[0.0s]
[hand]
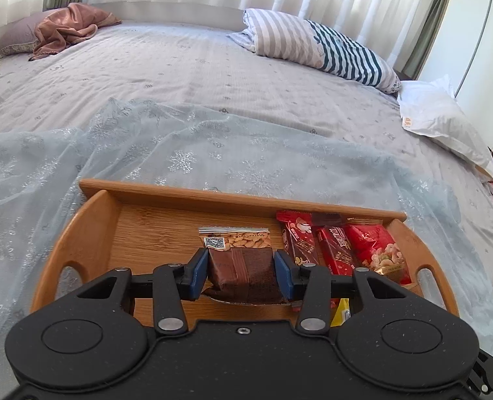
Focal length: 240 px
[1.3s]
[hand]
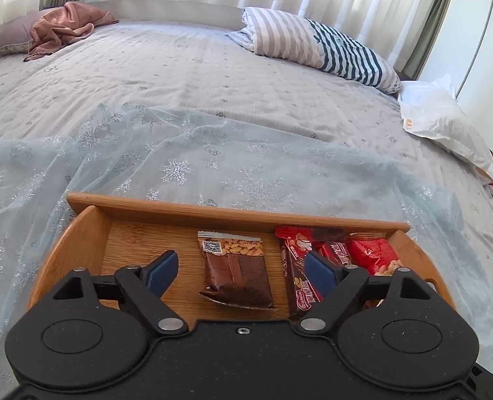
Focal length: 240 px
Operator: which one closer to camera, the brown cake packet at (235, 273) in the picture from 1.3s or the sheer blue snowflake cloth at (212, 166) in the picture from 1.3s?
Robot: The brown cake packet.
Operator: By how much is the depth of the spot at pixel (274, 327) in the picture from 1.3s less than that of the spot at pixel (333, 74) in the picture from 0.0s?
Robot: 87.8 cm.
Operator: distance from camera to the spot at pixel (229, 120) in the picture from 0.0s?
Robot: 33.9 cm.
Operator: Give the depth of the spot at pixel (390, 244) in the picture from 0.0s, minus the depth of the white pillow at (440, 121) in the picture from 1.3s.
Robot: -44.2 cm.
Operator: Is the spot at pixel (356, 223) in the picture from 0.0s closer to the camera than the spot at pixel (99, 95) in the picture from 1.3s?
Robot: Yes.
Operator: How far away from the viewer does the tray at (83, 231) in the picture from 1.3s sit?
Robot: 14.9 cm.
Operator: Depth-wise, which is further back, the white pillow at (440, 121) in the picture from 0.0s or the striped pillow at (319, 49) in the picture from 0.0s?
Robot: The striped pillow.
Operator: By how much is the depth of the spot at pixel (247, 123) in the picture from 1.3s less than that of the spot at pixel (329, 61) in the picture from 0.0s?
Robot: 56.6 cm.
